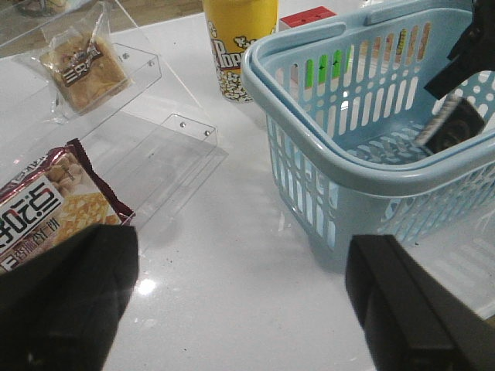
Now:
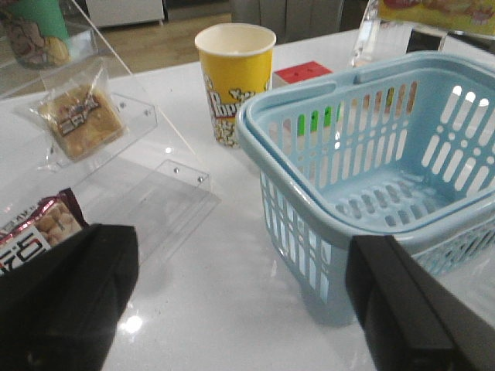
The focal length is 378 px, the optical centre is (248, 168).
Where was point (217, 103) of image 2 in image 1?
[222, 52]
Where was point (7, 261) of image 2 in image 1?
[21, 210]
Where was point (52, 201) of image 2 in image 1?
[60, 151]
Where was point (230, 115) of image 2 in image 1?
[235, 66]
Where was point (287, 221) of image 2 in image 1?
[294, 169]
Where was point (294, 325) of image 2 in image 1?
[302, 269]
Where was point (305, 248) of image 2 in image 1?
[313, 195]
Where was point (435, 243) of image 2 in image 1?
[445, 182]
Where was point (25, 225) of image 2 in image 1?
[35, 175]
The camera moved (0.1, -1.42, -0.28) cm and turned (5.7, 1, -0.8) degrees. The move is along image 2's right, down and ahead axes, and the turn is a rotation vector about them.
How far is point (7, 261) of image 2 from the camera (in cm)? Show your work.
In image 1: (21, 210)
Lens distortion: small
Corrected for the turn = (21, 210) rotated by (-5.7, -1, 0.8) degrees = (7, 246)
Shift in y = 246 - 261 = -15 px
Pixels from centre = 246 - 168 = 78 px
Depth = (focal length * move down - pixels from centre * move ahead) / shift = (378 * (-1.42) - 78 * (-0.28)) / (-15) = (-536.76 - (-21.84)) / (-15) = -514.92 / (-15) = 34.3 cm
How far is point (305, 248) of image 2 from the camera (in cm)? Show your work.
In image 1: (313, 195)
Lens distortion: small
Corrected for the turn = (313, 195) rotated by (-5.7, -1, 0.8) degrees = (306, 234)
Shift in y = 234 - 248 = -14 px
Pixels from centre = 234 - 168 = 66 px
Depth = (focal length * move down - pixels from centre * move ahead) / shift = (378 * (-1.42) - 66 * (-0.28)) / (-14) = (-536.76 - (-18.48)) / (-14) = -518.28 / (-14) = 37.0 cm
